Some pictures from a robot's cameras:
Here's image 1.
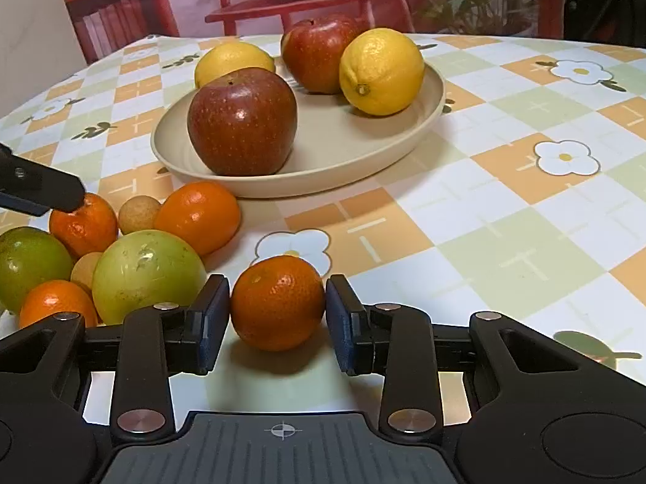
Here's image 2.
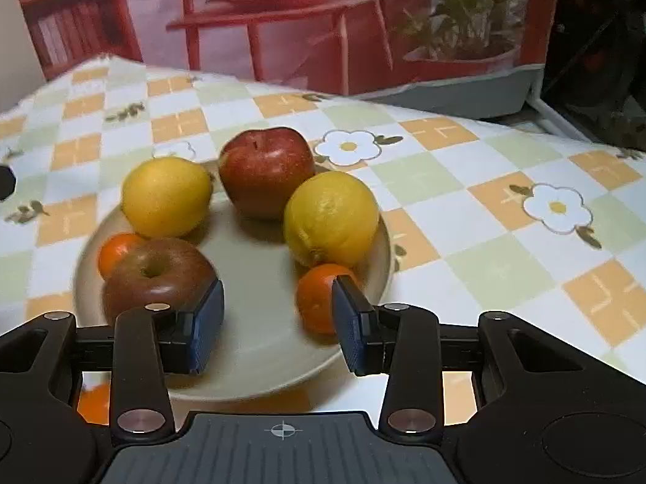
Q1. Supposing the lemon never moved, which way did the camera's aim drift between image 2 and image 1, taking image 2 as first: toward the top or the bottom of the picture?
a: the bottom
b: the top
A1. a

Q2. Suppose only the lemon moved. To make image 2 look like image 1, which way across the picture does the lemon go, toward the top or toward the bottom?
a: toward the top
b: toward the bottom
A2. a

